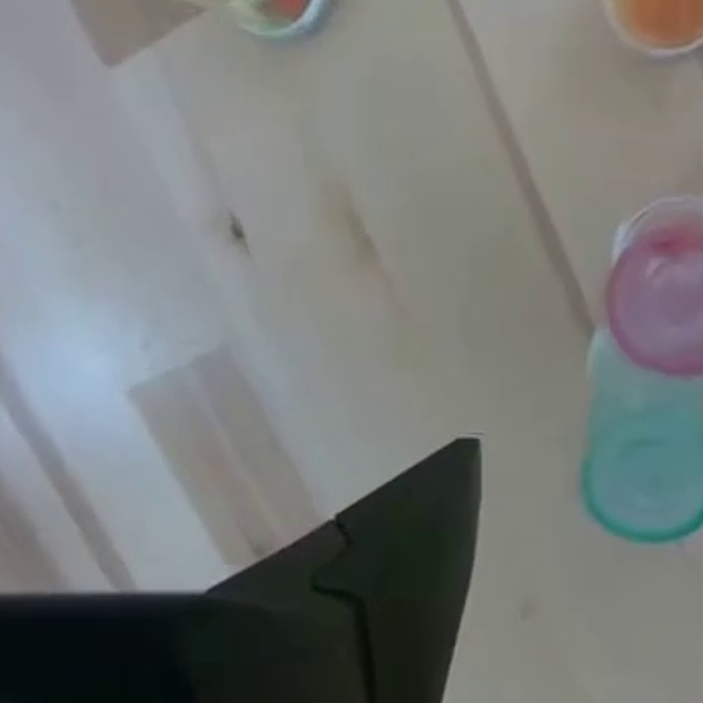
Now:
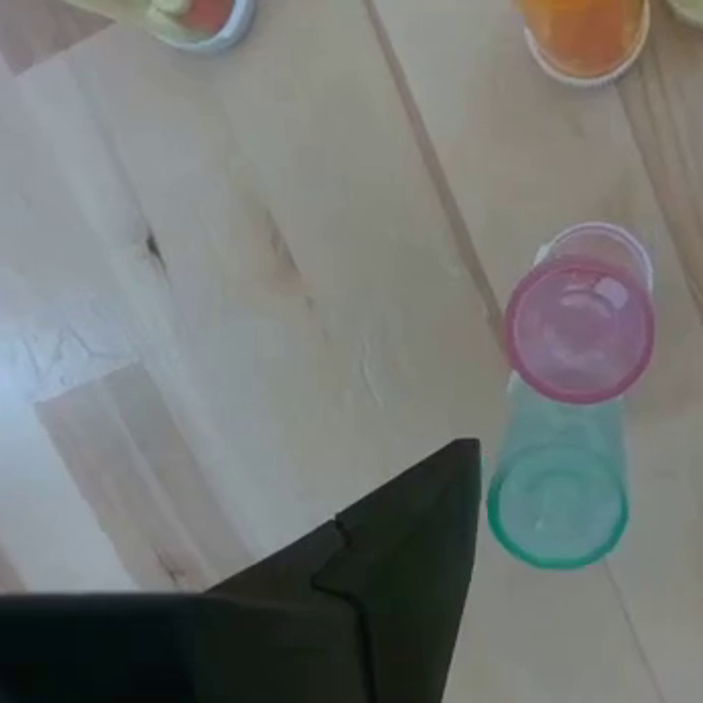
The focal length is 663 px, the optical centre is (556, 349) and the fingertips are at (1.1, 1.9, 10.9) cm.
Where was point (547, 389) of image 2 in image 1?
[650, 360]
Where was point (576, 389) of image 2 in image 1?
[680, 359]
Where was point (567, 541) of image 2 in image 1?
[659, 514]
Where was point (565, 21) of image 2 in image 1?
out of view
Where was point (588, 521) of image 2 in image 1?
[679, 494]
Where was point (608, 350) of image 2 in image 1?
out of view
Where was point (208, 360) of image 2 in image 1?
[290, 345]
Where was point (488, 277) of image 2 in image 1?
[568, 255]
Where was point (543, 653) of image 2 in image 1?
[633, 623]
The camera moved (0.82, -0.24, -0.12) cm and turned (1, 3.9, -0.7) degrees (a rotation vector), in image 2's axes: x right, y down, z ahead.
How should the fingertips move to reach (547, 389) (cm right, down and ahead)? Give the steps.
Match in image 1: (650, 360)
Lens distortion: small
Without the rotation = (650, 360) rotated by (-1, -3.9, 0.7) degrees = (604, 372)
Disparity in x = 604 - 547 = 57 px
Pixels from centre = 604 - 556 = 48 px
Depth = (focal length * move right - pixels from centre * move ahead) / disparity = (663 * 0.82 - 48 * (-0.12)) / 57 = (543.66 - (-5.76)) / 57 = 549.42 / 57 = 9.6 cm
Right of the camera = (x - centre x) * depth / focal length = (547 - 556) * 9.6 / 663 = -0.1 cm
Down from the camera = (y - centre y) * depth / focal length = (389 - 349) * 9.6 / 663 = 0.6 cm
From the fingertips = (right, down, depth) - fingertips = (-0.1, 0.6, 9.6) - (1.1, 1.9, 10.9) = (-1.2, -1.3, -1.3) cm
Would closing now pinch that exact spot? maybe
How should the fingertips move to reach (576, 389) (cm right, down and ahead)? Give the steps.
Match in image 1: (680, 359)
Lens distortion: small
Without the rotation = (680, 359) rotated by (-1, -3.9, 0.7) degrees = (634, 372)
Disparity in x = 634 - 576 = 58 px
Pixels from centre = 634 - 556 = 78 px
Depth = (focal length * move right - pixels from centre * move ahead) / disparity = (663 * 0.82 - 78 * (-0.12)) / 58 = (543.66 - (-9.36)) / 58 = 553.02 / 58 = 9.5 cm
Right of the camera = (x - centre x) * depth / focal length = (576 - 556) * 9.5 / 663 = 0.3 cm
Down from the camera = (y - centre y) * depth / focal length = (389 - 349) * 9.5 / 663 = 0.6 cm
From the fingertips = (right, down, depth) - fingertips = (0.3, 0.6, 9.5) - (1.1, 1.9, 10.9) = (-0.8, -1.3, -1.4) cm
Would closing now pinch that exact spot? maybe
